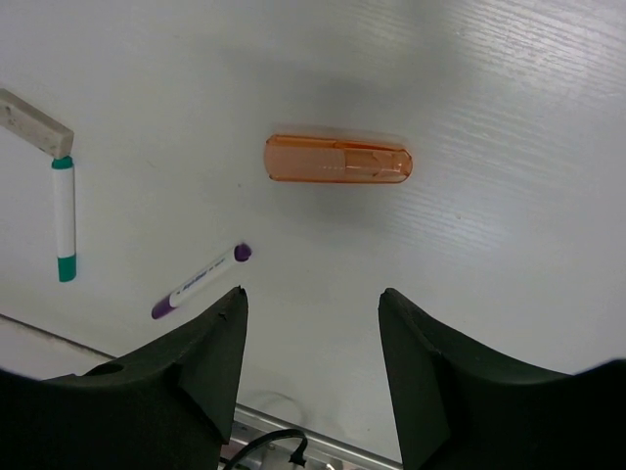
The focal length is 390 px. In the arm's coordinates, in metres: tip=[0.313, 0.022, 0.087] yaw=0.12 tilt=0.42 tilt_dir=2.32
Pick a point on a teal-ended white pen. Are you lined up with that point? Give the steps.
Teal-ended white pen: at (64, 220)
Where the gripper would land: (356, 192)
Offset right in the image ≈ -0.229 m
Offset up in the image ≈ -0.044 m
Image right, in the arm's axes = (cos(yaw), sin(yaw)) = (cos(0.12), sin(0.12)) = (0.993, 0.120)
Image up, in the arm's axes = (-sin(yaw), cos(yaw)) = (-0.120, 0.993)
Move = offset right × image right + offset up × image up = -0.229 × (0.993, 0.120) + (-0.044) × (-0.120, 0.993) = (-0.222, -0.071) m
Goal = tip + move = (0.313, 0.022) + (-0.222, -0.071) = (0.091, -0.049) m
Distance to move = √((-0.222)² + (-0.071)²) = 0.233 m
Lined up (within 0.02 m)? 0.233 ≥ 0.02, so no
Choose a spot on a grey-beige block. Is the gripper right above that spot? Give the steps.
Grey-beige block: at (34, 122)
Where the gripper would land: (356, 192)
Offset right in the image ≈ -0.216 m
Offset up in the image ≈ 0.034 m
Image right, in the arm's axes = (cos(yaw), sin(yaw)) = (cos(0.12), sin(0.12)) = (0.993, 0.120)
Image up, in the arm's axes = (-sin(yaw), cos(yaw)) = (-0.120, 0.993)
Move = offset right × image right + offset up × image up = -0.216 × (0.993, 0.120) + 0.034 × (-0.120, 0.993) = (-0.219, 0.008) m
Goal = tip + move = (0.313, 0.022) + (-0.219, 0.008) = (0.094, 0.030) m
Distance to move = √((-0.219)² + 0.008²) = 0.219 m
Lined up (within 0.02 m)? 0.219 ≥ 0.02, so no
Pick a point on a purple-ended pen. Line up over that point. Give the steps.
Purple-ended pen: at (201, 281)
Where the gripper would land: (356, 192)
Offset right in the image ≈ -0.117 m
Offset up in the image ≈ -0.084 m
Image right, in the arm's axes = (cos(yaw), sin(yaw)) = (cos(0.12), sin(0.12)) = (0.993, 0.120)
Image up, in the arm's axes = (-sin(yaw), cos(yaw)) = (-0.120, 0.993)
Move = offset right × image right + offset up × image up = -0.117 × (0.993, 0.120) + (-0.084) × (-0.120, 0.993) = (-0.106, -0.097) m
Goal = tip + move = (0.313, 0.022) + (-0.106, -0.097) = (0.207, -0.075) m
Distance to move = √((-0.106)² + (-0.097)²) = 0.144 m
Lined up before moving (within 0.02 m)? 0.144 ≥ 0.02, so no
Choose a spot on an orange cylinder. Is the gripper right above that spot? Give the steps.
Orange cylinder: at (337, 159)
Where the gripper would land: (356, 192)
Offset right in the image ≈ -0.010 m
Offset up in the image ≈ 0.024 m
Image right, in the arm's axes = (cos(yaw), sin(yaw)) = (cos(0.12), sin(0.12)) = (0.993, 0.120)
Image up, in the arm's axes = (-sin(yaw), cos(yaw)) = (-0.120, 0.993)
Move = offset right × image right + offset up × image up = -0.010 × (0.993, 0.120) + 0.024 × (-0.120, 0.993) = (-0.013, 0.023) m
Goal = tip + move = (0.313, 0.022) + (-0.013, 0.023) = (0.300, 0.045) m
Distance to move = √((-0.013)² + 0.023²) = 0.026 m
Lined up (within 0.02 m)? 0.026 ≥ 0.02, so no
